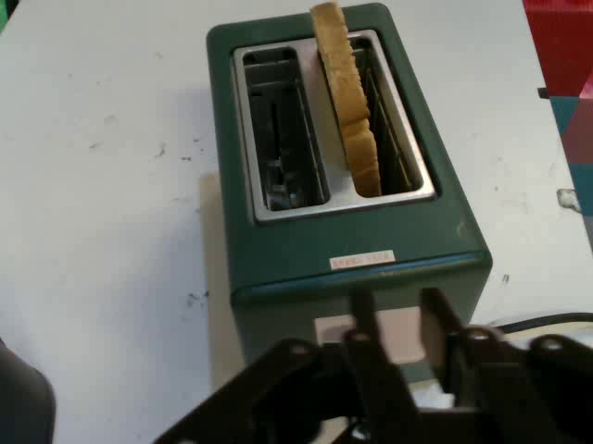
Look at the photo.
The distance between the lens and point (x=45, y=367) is 16.8 in.
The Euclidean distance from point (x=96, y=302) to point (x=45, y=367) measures 2.4 in.
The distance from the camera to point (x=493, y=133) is 21.1 in.
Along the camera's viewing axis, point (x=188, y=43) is 25.2 in out.
